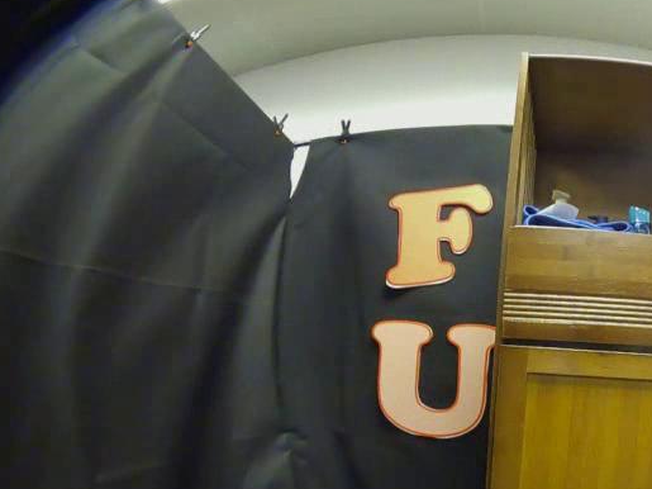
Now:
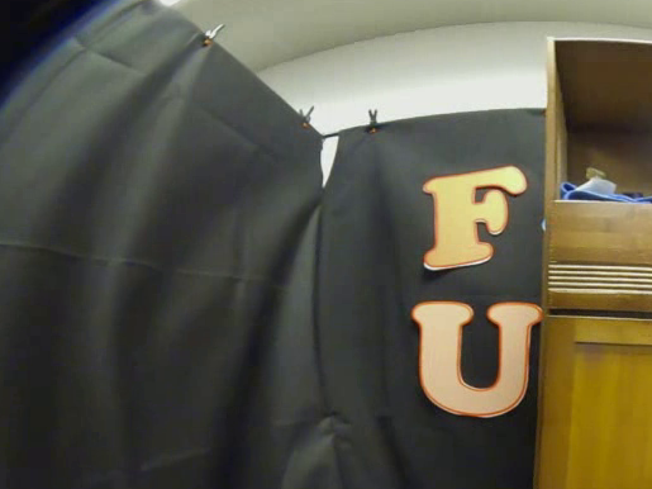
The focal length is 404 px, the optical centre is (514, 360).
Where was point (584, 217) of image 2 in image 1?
[543, 244]
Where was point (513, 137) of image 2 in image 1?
[482, 154]
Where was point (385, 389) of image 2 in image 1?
[343, 407]
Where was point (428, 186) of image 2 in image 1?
[394, 202]
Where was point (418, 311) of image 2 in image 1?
[378, 329]
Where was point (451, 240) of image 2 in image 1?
[414, 257]
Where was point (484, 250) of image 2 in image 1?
[446, 269]
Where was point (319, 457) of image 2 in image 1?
[276, 473]
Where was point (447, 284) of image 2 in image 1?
[408, 303]
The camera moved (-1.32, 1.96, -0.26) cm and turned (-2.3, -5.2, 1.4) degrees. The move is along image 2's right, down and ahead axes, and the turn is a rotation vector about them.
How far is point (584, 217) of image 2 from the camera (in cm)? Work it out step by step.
Match in image 1: (543, 244)
Lens distortion: too large to triangulate
Depth by eye ≈ 45.5 cm
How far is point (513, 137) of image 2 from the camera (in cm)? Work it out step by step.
Match in image 1: (482, 154)
Lens distortion: too large to triangulate
Depth by eye ≈ 102.5 cm
